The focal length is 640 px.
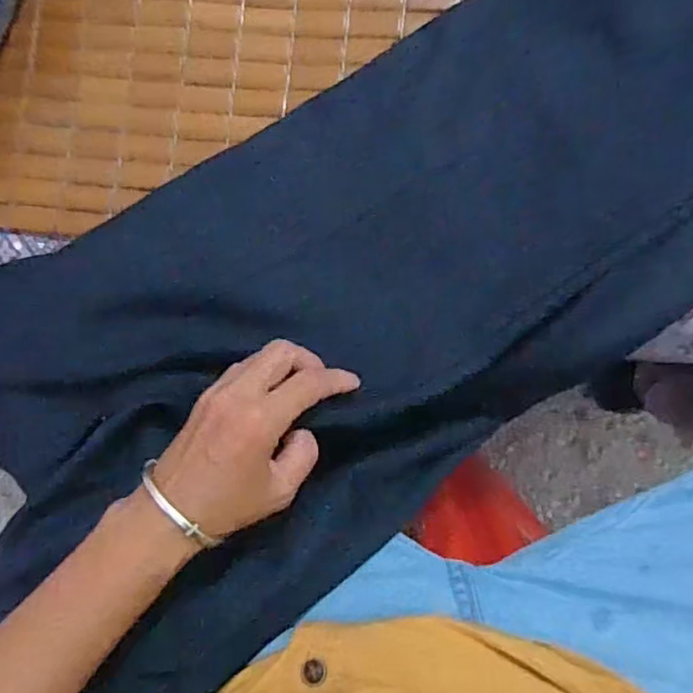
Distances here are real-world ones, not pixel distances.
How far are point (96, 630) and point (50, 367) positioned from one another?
0.665 feet

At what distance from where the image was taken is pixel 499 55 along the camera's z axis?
1.502 feet

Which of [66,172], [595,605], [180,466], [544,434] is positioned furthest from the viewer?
[544,434]

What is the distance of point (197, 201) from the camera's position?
0.44 m

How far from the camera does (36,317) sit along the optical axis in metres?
0.45

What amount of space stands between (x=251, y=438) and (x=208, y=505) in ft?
0.13

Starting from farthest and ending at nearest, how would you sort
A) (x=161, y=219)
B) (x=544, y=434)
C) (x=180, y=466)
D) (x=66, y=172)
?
(x=544, y=434), (x=66, y=172), (x=161, y=219), (x=180, y=466)

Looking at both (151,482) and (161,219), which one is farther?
(161,219)

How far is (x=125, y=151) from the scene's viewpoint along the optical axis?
19.10 inches

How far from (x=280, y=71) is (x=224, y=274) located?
0.18 m

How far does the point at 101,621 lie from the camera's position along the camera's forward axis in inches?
12.10

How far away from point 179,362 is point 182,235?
0.09 m

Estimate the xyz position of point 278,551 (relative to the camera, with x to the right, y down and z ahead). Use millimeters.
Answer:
(-43, 122, 384)

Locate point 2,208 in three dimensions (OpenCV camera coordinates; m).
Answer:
(-0.272, -0.109, 0.478)

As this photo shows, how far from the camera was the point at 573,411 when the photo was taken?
2.927 ft

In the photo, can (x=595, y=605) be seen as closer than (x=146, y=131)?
Yes

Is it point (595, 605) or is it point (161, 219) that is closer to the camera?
point (595, 605)

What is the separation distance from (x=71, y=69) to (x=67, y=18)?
0.04 m

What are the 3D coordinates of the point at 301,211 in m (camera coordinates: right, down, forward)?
(-0.034, -0.094, 0.445)

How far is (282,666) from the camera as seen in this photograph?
32.4cm

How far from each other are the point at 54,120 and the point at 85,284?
0.15 metres

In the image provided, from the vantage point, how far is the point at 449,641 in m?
0.33

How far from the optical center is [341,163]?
0.45m
